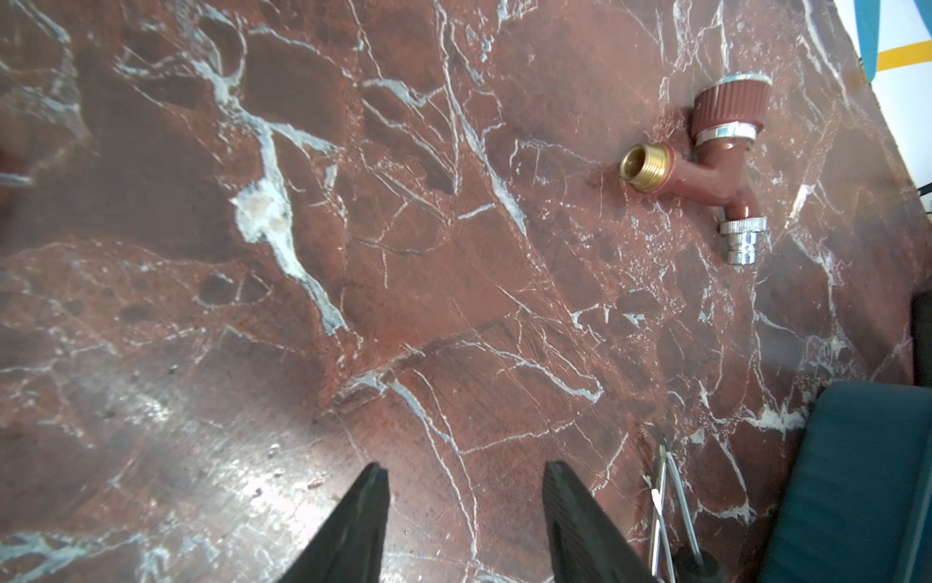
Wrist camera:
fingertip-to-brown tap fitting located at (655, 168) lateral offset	10.6 cm to the right
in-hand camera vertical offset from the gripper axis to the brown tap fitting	6.2 cm up
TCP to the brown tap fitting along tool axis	12.8 cm
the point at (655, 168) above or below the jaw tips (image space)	above
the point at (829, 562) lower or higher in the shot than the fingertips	lower
